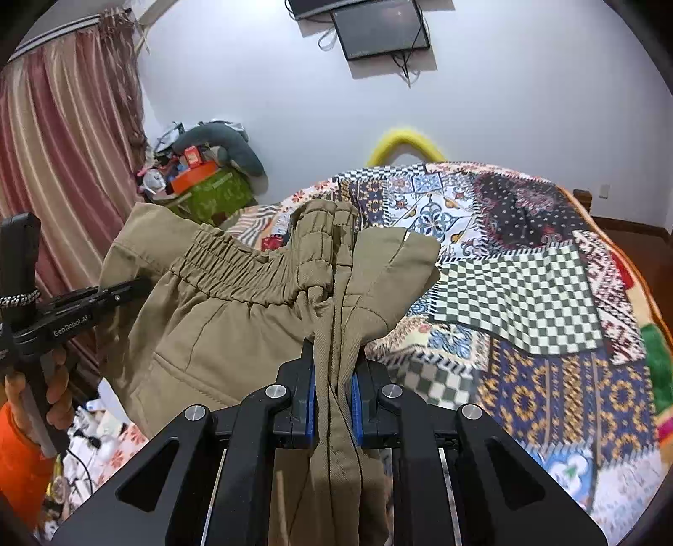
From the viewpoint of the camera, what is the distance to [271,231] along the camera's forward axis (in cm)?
62.4

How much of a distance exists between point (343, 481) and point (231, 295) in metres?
0.128

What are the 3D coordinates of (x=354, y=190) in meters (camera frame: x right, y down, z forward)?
(0.061, -0.208, 0.589)

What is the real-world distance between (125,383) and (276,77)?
1.490 m

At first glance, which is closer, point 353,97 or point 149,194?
point 353,97

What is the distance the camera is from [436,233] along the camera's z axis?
46.7cm

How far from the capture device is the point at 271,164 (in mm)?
1475

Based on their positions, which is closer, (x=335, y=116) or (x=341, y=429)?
(x=341, y=429)

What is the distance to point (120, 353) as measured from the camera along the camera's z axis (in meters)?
0.167

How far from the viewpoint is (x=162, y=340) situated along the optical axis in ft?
0.530

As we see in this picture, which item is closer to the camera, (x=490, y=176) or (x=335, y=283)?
(x=335, y=283)

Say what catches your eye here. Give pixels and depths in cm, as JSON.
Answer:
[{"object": "patchwork-quilted bed", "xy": [525, 273], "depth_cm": 32.9}]

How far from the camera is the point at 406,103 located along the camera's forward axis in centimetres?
100.0

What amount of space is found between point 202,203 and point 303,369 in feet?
4.697

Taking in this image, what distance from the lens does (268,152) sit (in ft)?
4.667

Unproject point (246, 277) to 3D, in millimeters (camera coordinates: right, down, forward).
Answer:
(-55, -1, 168)

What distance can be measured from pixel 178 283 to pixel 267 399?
0.149 meters

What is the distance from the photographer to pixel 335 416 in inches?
3.46
